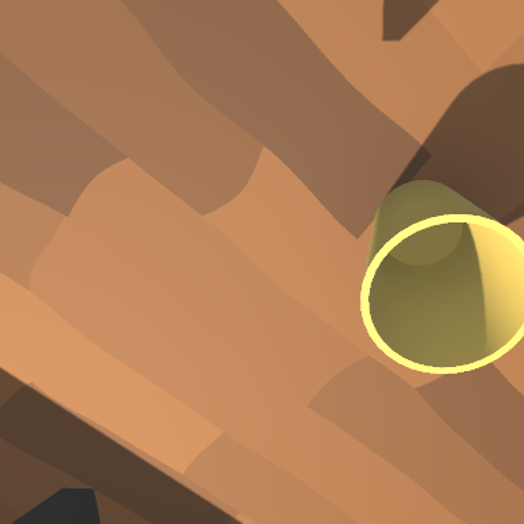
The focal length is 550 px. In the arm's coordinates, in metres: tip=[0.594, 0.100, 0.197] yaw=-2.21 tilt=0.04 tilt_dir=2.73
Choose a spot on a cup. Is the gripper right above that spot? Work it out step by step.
Cup: at (445, 281)
Where the gripper would land: (328, 232)
Gap right in the image: about 0.056 m
Gap up in the image: about -0.017 m
Image right, in the arm's axes = (cos(yaw), sin(yaw)) = (cos(-2.21), sin(-2.21)) = (-0.597, -0.803)
Image up, in the arm's axes = (-sin(yaw), cos(yaw)) = (0.803, -0.597)
Move = gap right * image right + gap up * image up = 0.056 * (-0.597, -0.803) + (-0.017) * (0.803, -0.597) = (-0.047, -0.035) m
New position = tip + move = (0.594, 0.100) + (-0.047, -0.035) = (0.547, 0.065) m
Distance to move = sqrt((-0.047)^2 + (-0.035)^2) = 0.059 m
Lined up (within 0.02 m)? 0.059 >= 0.02, so no
